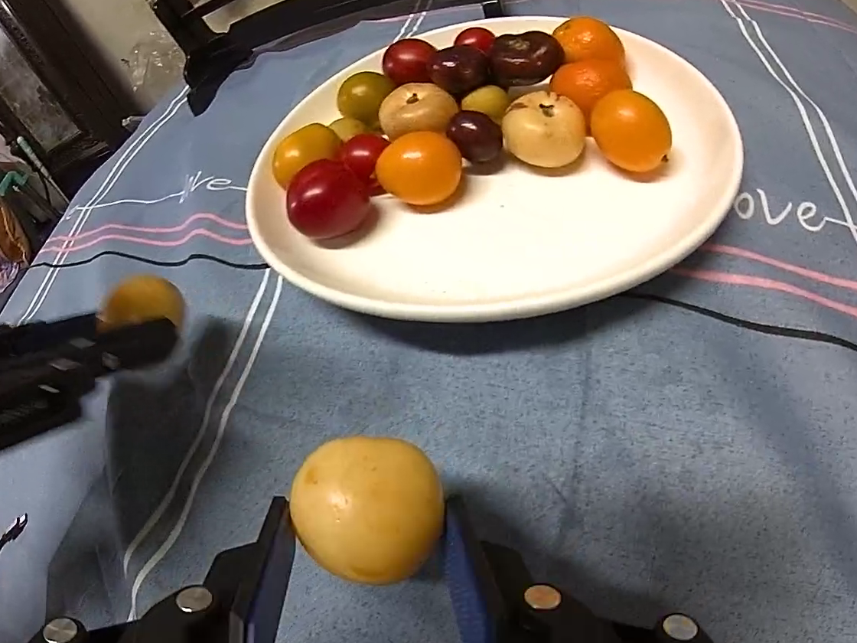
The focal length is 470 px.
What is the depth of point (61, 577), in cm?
20.7
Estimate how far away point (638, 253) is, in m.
0.156
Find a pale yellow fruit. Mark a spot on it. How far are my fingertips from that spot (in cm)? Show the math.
Where the fingertips would meet: at (374, 520), depth ≈ 12.9 cm
Pale yellow fruit: at (366, 497), depth ≈ 10.4 cm
Forward = object depth - fingertip depth = 10.4 - 12.9 = -2.5 cm
Right of the fingertips ≈ -0.2 cm
Down from the fingertips ≈ -1.3 cm
Total distance = sqrt(forward^2 + right^2 + down^2) = sqrt((-2.5)^2 + (-0.2)^2 + (-1.3)^2) = 2.8 cm
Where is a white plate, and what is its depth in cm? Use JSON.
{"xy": [527, 241], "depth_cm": 18.5}
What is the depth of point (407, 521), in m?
0.103
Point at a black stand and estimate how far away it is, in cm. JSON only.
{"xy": [213, 54], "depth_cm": 43.7}
